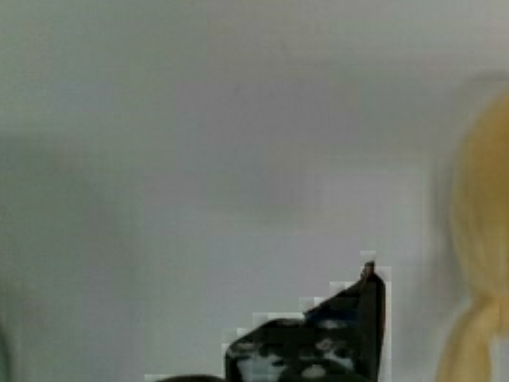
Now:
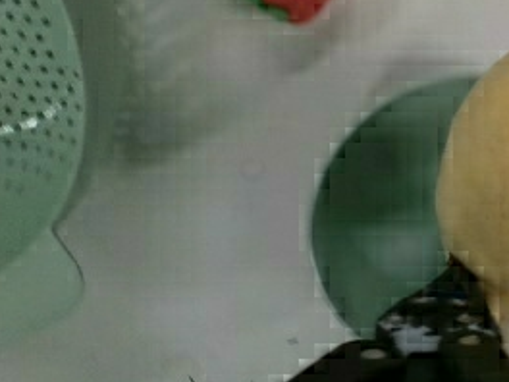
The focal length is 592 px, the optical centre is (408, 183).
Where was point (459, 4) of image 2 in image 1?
out of view
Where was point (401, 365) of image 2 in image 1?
on the gripper
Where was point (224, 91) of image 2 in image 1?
out of view
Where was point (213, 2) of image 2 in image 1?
out of view
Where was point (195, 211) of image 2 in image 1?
out of view
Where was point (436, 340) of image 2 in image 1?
on the gripper
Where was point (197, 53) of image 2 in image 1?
out of view
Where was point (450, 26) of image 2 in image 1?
out of view
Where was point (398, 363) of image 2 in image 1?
on the gripper
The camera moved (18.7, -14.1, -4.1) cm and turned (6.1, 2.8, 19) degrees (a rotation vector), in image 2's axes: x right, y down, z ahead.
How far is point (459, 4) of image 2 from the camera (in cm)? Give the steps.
Match in image 1: out of view, so can't triangulate
Estimated depth ≈ 30.0 cm
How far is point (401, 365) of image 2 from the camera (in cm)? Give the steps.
Match in image 1: it moves with the camera, so can't triangulate
Estimated depth ≈ 10.9 cm
